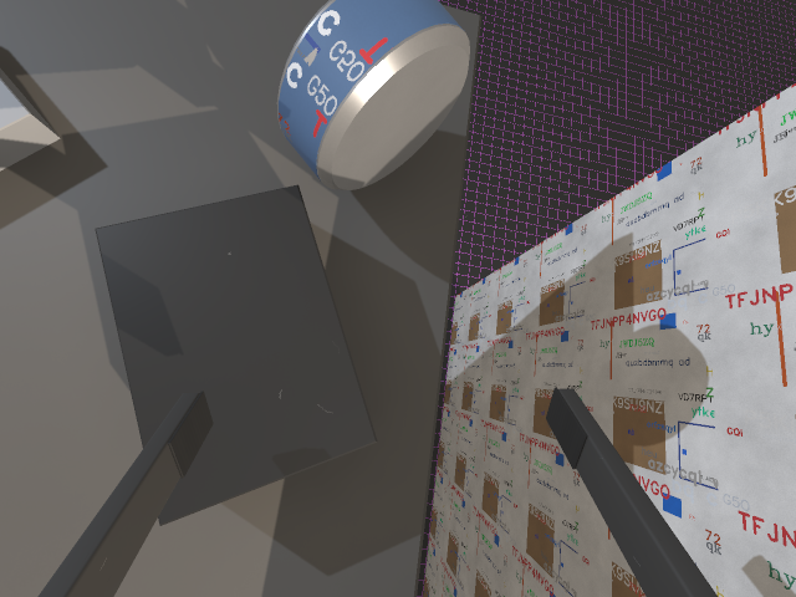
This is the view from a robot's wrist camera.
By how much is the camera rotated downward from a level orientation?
76°

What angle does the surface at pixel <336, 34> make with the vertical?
62°

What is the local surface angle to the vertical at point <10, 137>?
0°

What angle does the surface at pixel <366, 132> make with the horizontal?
90°

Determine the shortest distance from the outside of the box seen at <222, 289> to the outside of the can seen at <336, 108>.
0.9 cm

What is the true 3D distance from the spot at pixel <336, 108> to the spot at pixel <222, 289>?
7.9 cm

